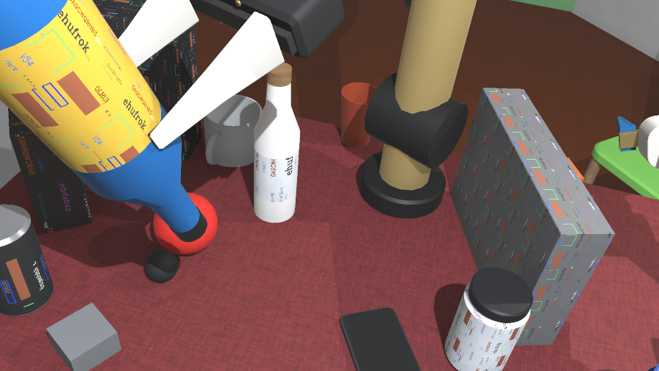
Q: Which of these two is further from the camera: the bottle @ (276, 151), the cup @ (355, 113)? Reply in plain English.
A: The cup is the more distant one.
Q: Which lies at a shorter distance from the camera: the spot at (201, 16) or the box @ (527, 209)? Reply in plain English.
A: That's the box @ (527, 209).
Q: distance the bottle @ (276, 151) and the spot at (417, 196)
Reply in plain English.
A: I get 22.7 cm.
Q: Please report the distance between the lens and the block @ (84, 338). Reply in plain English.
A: The camera is 62.7 cm from the block @ (84, 338).
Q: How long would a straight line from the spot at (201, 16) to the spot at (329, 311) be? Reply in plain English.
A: That's roughly 235.6 cm.
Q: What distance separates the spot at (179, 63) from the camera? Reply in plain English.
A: 80.6 cm or so.
